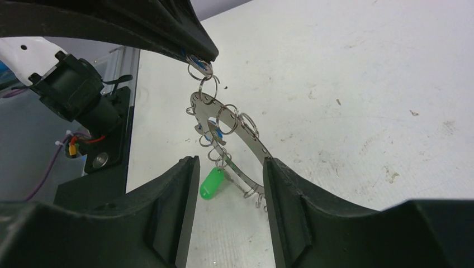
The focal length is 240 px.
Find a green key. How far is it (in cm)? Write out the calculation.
Pixel: (213, 181)
Endpoints: (202, 197), (220, 169)
Apparent size = sqrt((220 - 202)^2 + (197 - 169)^2) = 33 px
Physical size ≈ 4.3 cm
Distance = focal length * physical size / apparent size = 240 * 4.3 / 33 = 31.3 cm
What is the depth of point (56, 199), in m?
0.400
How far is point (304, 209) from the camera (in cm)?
7.1
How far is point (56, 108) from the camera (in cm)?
36.1
